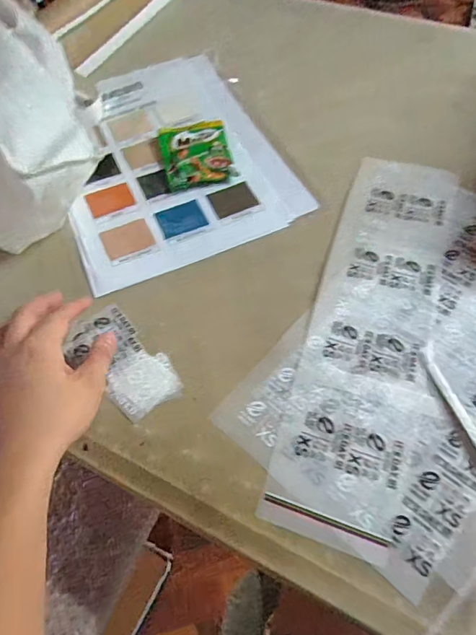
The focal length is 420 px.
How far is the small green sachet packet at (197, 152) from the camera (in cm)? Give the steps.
Edge pixels: (161, 162), (230, 149)
Actual size ≈ 8.3 cm
Apparent size = sqrt((230 - 161)^2 + (162 - 149)^2) = 70 px
Distance from the camera = focal length * actual size / apparent size = 420 * 8.3 / 70 = 49.8 cm
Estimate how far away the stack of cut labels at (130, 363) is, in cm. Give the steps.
Edge pixels: (81, 322), (161, 403)
Actual size ≈ 10.3 cm
Apparent size = sqrt((161 - 81)^2 + (403 - 322)^2) = 114 px
Distance from the camera = focal length * actual size / apparent size = 420 * 10.3 / 114 = 37.9 cm
